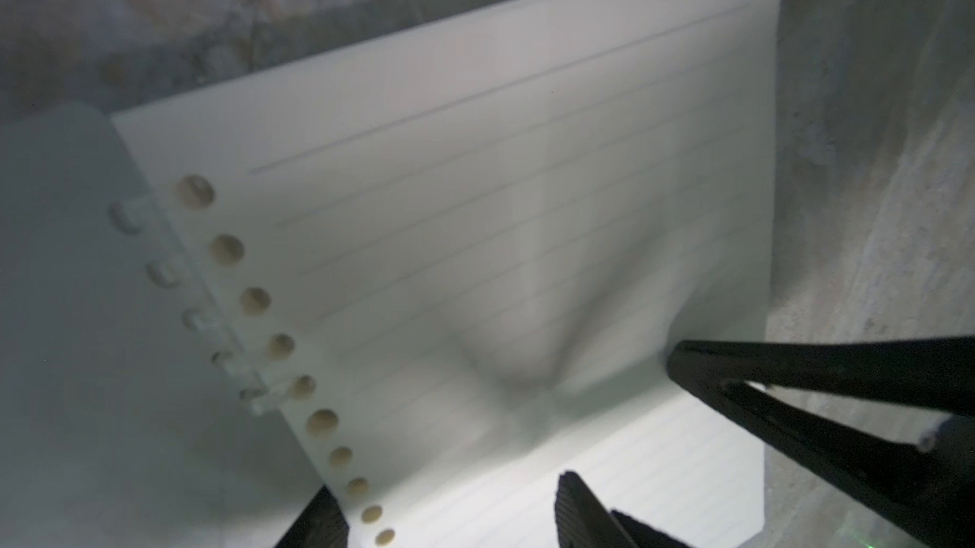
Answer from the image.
Operator: Please tell me the depth of the lined notebook located at (457, 212) as seen from the camera. Use inches. Answer in JSON.
Robot: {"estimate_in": 3.4}
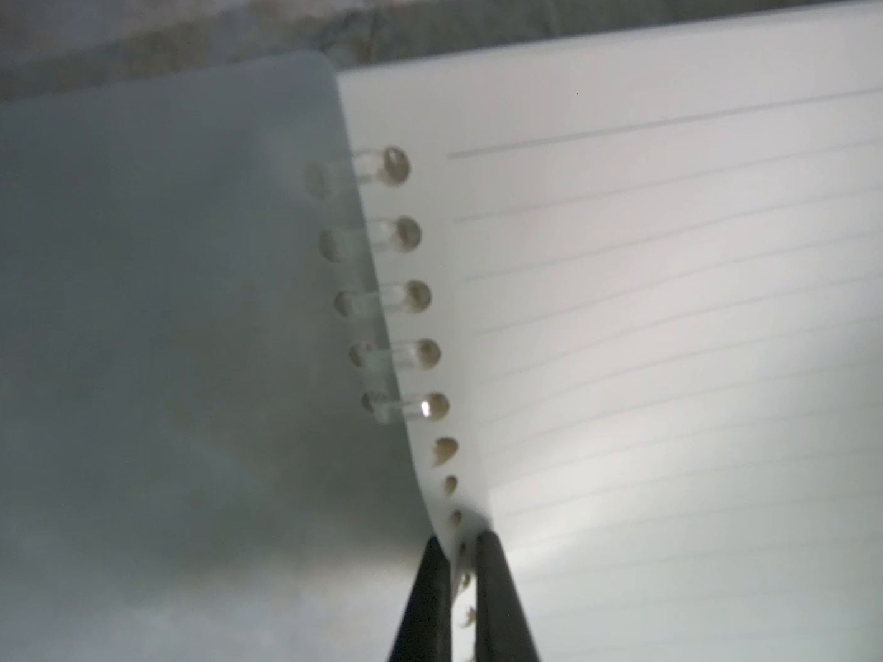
Operator: Please tell me the depth of the cream notebook located at (721, 368) as seen from the camera. Use inches. Answer in JSON.
Robot: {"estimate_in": 3.5}
